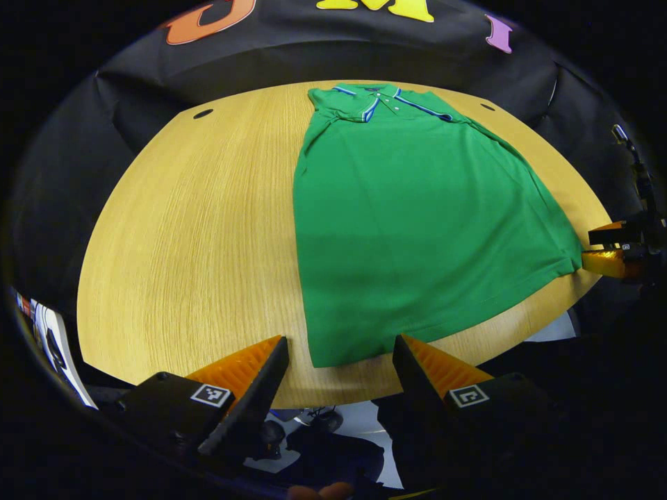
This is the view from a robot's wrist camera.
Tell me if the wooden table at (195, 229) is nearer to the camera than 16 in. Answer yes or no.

yes

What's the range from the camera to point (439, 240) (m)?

~0.172 m

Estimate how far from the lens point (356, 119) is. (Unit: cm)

~27.4 cm

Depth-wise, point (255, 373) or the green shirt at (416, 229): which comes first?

point (255, 373)

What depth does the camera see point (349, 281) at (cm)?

~15.9 cm

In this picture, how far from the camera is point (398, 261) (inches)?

~6.5 in

